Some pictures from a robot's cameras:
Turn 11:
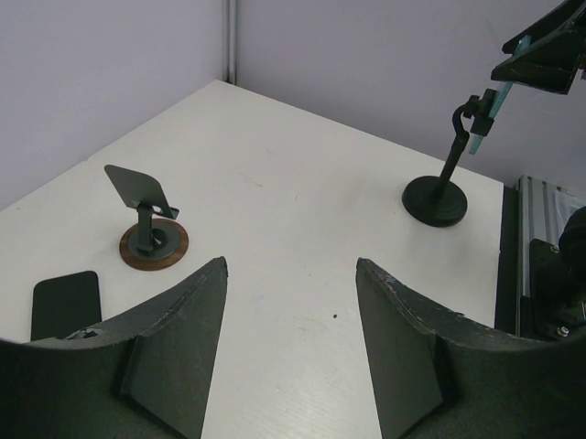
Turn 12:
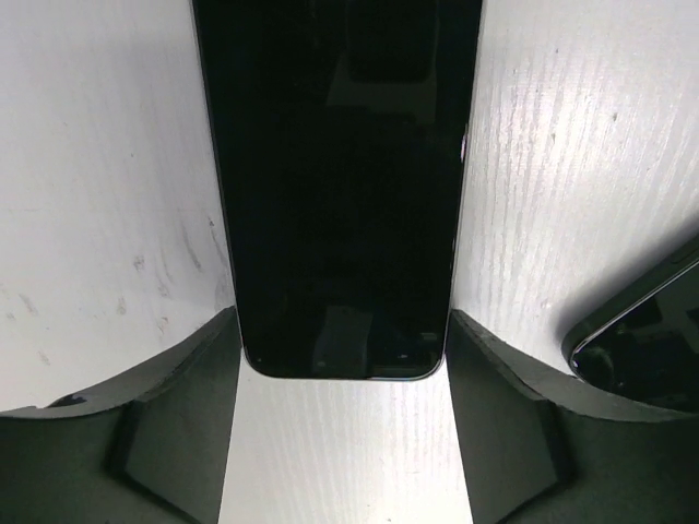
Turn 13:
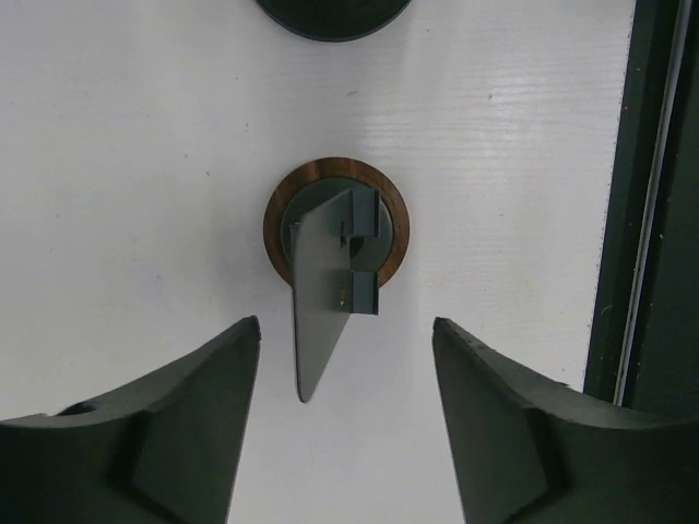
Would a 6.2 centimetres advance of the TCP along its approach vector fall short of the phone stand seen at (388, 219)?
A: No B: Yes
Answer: B
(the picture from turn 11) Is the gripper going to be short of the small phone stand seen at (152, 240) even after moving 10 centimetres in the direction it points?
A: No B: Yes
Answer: B
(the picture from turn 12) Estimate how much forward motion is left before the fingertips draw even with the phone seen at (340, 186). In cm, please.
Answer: 1.3 centimetres
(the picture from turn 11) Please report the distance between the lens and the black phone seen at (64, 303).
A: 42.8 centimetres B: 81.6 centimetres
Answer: A
